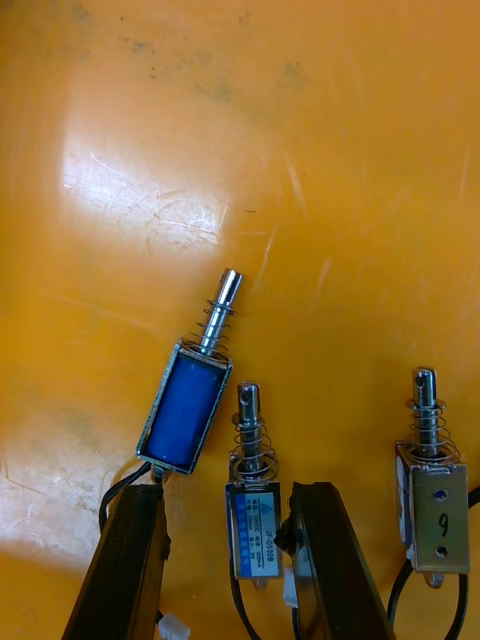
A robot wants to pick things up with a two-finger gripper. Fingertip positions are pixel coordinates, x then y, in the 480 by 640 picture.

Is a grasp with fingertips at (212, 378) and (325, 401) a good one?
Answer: No

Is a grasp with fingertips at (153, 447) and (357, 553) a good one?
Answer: No

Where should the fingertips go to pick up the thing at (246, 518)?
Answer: [[196, 488], [312, 509]]

